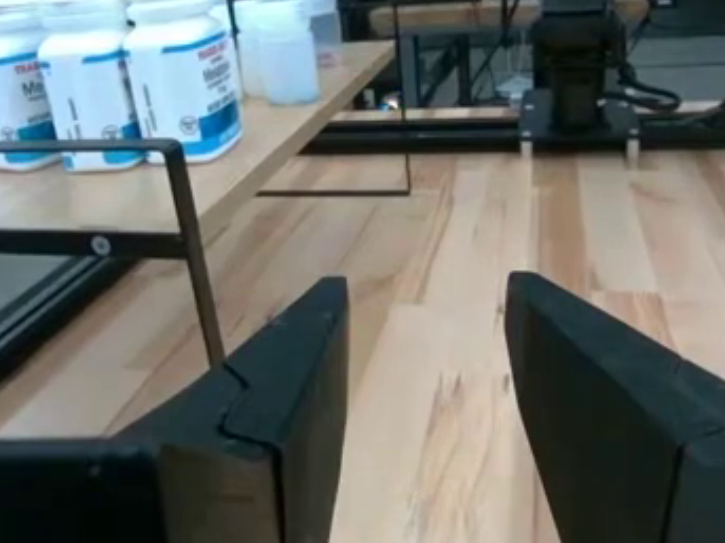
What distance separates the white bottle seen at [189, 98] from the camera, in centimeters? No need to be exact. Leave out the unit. 31
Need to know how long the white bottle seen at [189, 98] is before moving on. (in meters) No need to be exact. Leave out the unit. 0.07
